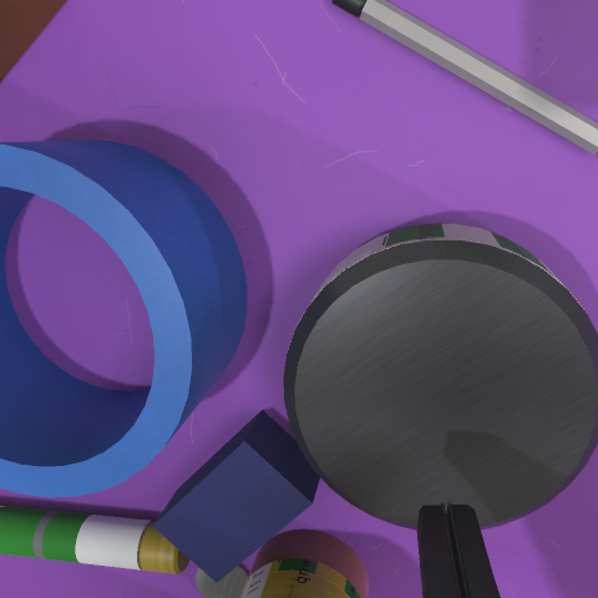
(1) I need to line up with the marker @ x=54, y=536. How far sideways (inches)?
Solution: Left: 4.9 inches
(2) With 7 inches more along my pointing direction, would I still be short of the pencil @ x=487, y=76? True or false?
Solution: False
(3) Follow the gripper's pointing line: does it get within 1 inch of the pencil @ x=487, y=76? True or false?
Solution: False
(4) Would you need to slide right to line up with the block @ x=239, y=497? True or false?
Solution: False
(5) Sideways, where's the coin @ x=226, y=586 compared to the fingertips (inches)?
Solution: Left: 2.5 inches
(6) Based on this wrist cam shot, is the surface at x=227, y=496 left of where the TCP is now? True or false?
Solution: True
